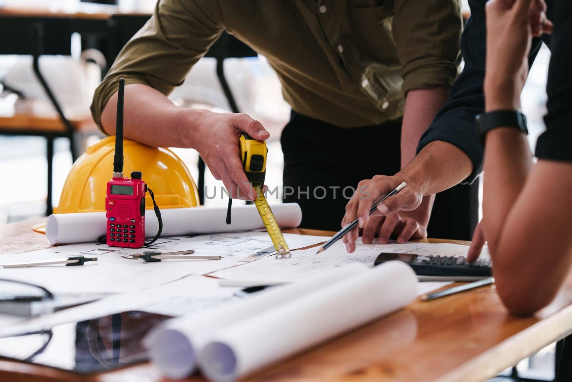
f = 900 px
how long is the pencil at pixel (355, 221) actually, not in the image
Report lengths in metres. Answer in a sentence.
The estimate for the length of the pencil at pixel (355, 221) is 0.17 m.

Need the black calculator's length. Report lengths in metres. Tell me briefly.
Along its longest axis, the black calculator measures 0.15 m.

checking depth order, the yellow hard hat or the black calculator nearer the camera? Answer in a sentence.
Of the black calculator and the yellow hard hat, the one nearer the lens is the black calculator.

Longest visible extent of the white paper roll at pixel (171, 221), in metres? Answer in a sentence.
Measured end to end, the white paper roll at pixel (171, 221) is approximately 0.43 m.

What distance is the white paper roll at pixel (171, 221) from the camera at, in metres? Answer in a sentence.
The distance between the camera and the white paper roll at pixel (171, 221) comes out to 1.50 m.

